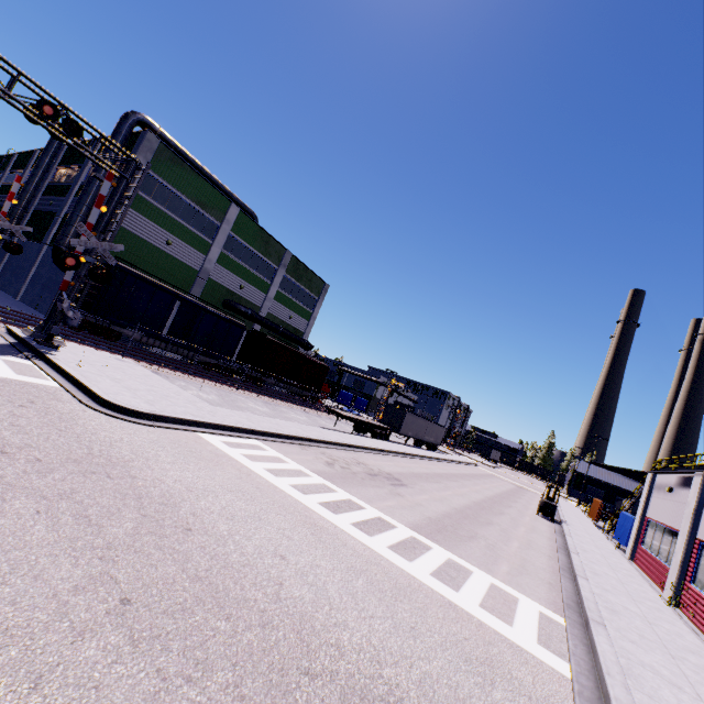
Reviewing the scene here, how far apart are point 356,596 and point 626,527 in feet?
81.4

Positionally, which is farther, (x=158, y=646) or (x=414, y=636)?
(x=414, y=636)

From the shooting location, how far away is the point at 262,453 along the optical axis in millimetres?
11883

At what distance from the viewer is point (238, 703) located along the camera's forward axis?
3119 millimetres

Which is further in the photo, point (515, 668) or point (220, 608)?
point (515, 668)

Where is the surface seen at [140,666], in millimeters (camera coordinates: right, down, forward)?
(-1868, 2771, 3105)

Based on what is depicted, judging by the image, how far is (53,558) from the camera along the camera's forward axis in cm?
392

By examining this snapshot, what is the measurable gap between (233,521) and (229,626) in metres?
2.56

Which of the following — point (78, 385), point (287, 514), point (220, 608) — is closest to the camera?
point (220, 608)

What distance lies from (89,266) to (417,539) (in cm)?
1779

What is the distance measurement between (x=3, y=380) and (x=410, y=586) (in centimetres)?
1100

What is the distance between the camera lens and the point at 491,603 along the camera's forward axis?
7.25 m

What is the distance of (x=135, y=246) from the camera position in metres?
26.6

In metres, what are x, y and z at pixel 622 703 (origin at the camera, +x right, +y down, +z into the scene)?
(3.79, 4.93, 4.94)

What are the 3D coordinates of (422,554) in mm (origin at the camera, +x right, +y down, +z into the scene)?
(1701, 4865, 8438)

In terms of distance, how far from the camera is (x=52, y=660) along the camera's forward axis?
287 cm

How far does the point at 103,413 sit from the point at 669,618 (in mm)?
17188

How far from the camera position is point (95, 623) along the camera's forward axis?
3344 mm

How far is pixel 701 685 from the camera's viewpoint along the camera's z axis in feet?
21.7

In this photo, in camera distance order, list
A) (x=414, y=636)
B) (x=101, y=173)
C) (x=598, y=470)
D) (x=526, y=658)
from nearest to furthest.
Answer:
(x=414, y=636) < (x=526, y=658) < (x=101, y=173) < (x=598, y=470)

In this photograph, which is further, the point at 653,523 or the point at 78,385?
the point at 653,523

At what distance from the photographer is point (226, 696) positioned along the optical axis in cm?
313

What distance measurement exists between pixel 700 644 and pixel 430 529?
713 centimetres
